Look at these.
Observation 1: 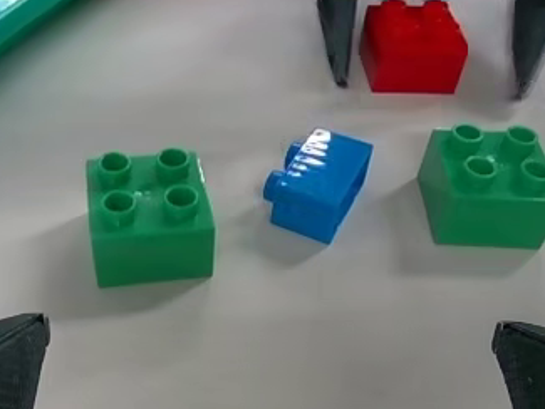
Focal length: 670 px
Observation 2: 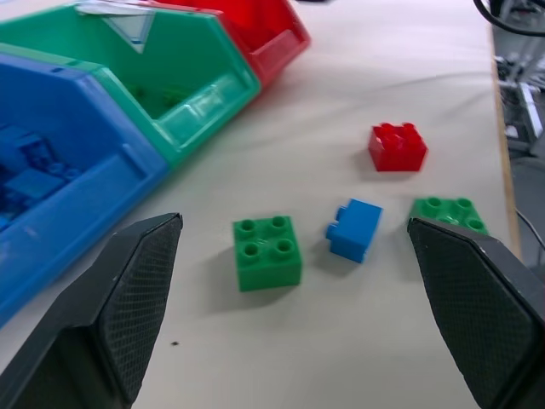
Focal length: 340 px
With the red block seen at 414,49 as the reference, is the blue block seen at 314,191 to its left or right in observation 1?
Left
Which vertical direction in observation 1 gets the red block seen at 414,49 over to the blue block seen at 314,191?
Down
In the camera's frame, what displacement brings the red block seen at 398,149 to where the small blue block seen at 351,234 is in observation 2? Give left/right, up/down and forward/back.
Left by 4.4 cm, down by 5.4 cm, back by 5.0 cm
